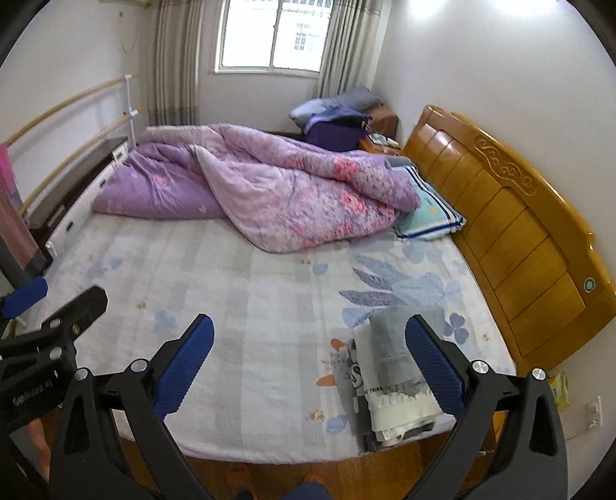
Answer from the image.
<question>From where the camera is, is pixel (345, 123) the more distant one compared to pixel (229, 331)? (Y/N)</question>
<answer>Y</answer>
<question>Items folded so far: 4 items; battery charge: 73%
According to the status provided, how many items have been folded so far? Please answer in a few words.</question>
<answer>4 items</answer>
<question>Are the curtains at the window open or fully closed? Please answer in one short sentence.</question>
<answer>The curtains are open.</answer>
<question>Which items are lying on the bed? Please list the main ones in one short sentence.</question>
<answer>A floral quilt, a striped pillow and a pile of folded fabric items are lying on the bed.</answer>
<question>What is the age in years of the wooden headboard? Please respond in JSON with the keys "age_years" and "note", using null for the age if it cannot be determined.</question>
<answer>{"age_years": null, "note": "The age of the headboard cannot be determined from the photo."}</answer>
